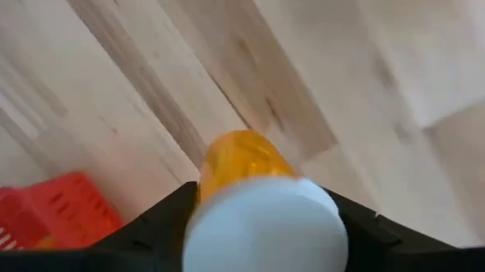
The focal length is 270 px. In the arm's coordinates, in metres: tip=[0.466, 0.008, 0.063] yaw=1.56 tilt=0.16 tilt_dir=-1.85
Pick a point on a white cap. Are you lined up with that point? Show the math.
White cap: at (267, 239)
Going straight down, the gripper lands at: (254, 191)
Offset right in the picture ≈ 0.006 m
Offset up in the picture ≈ 0.008 m (as if seen from straight overhead; perspective puts the point's pixel below the landing spot)
Picture right, in the arm's axes = (cos(yaw), sin(yaw)) = (cos(1.56), sin(1.56)) = (0.011, 1.000)
Picture up, in the arm's axes = (-sin(yaw), cos(yaw)) = (-1.000, 0.011)
Move = offset right × picture right + offset up × picture up = 0.006 × (0.011, 1.000) + 0.008 × (-1.000, 0.011) = (-0.008, 0.006) m
New position = tip + move = (0.466, 0.008) + (-0.008, 0.006) = (0.458, 0.014) m
Distance to move = √((-0.008)² + 0.006²) = 0.010 m
Lined up (within 0.02 m)? 0.010 < 0.02, so yes
